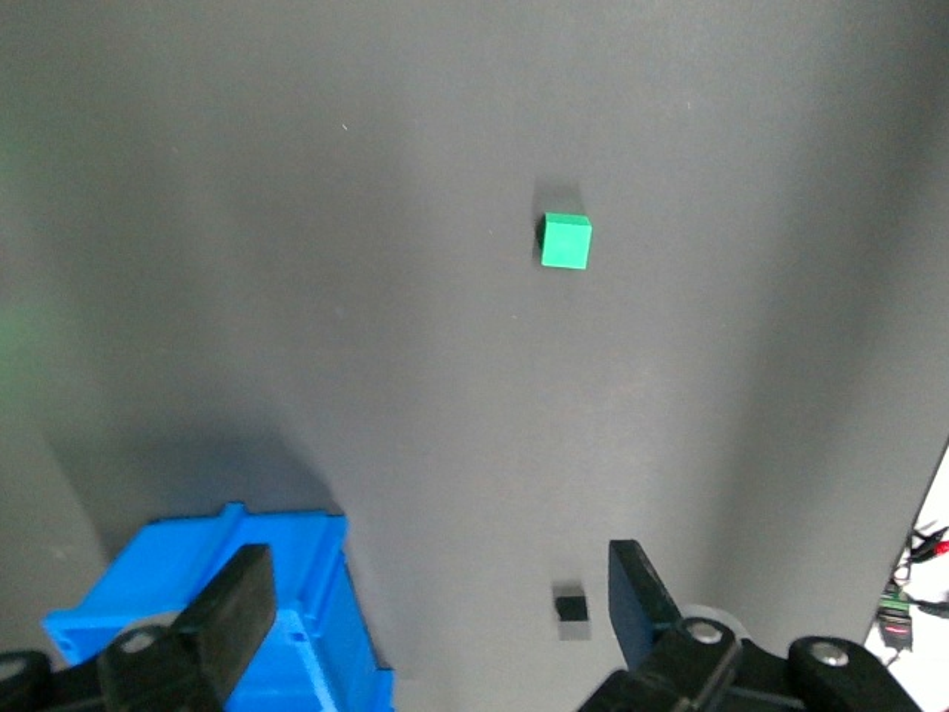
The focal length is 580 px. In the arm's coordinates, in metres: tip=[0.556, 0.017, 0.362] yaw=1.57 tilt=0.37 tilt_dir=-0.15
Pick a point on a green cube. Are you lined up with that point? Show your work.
Green cube: at (568, 233)
Spot straight below the gripper: (490, 245)
Gap right in the image ≈ 0.063 m
Gap up in the image ≈ 0.018 m
Image right, in the arm's axes = (cos(yaw), sin(yaw)) = (cos(1.57), sin(1.57)) = (0.001, 1.000)
Image up, in the arm's axes = (-sin(yaw), cos(yaw)) = (-1.000, 0.001)
Move = gap right × image right + gap up × image up = 0.063 × (0.001, 1.000) + 0.018 × (-1.000, 0.001) = (-0.018, 0.063) m
New position = tip + move = (0.556, 0.017) + (-0.018, 0.063) = (0.538, 0.080) m
Length of the move = √((-0.018)² + 0.063²) = 0.066 m
Lined up (within 0.02 m)? 0.066 ≥ 0.02, so no
